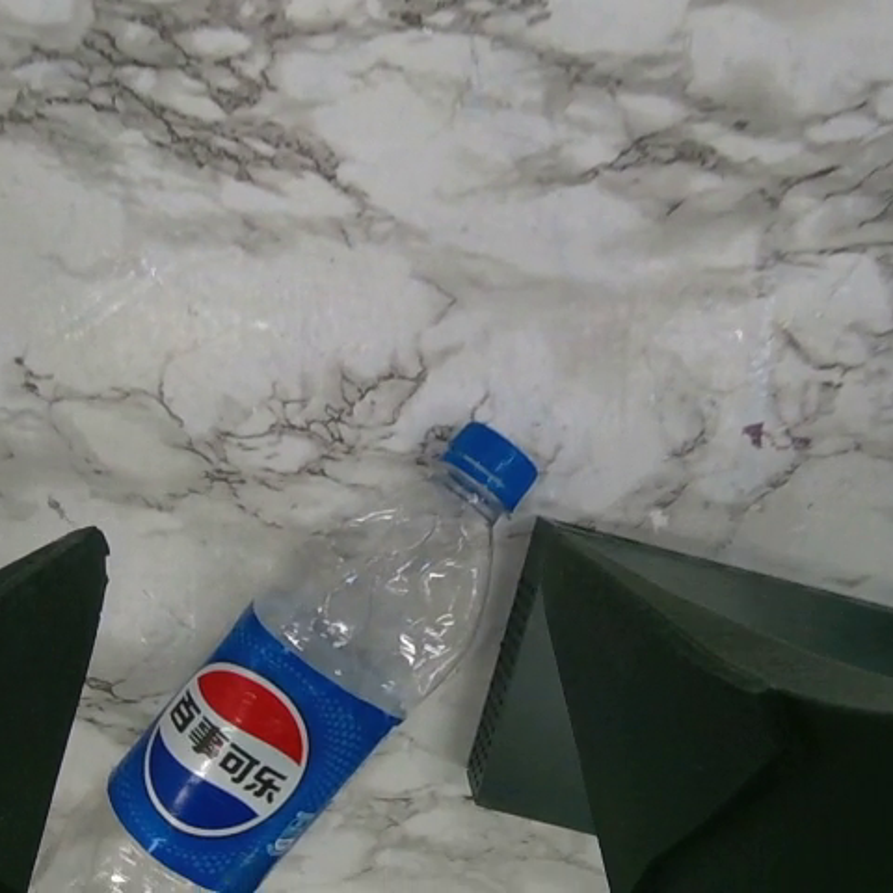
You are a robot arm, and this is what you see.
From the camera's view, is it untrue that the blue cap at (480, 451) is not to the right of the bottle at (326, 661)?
Yes

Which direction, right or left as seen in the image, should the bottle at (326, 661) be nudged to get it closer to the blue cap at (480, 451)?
Right

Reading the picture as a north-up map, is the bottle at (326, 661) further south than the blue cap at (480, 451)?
Yes

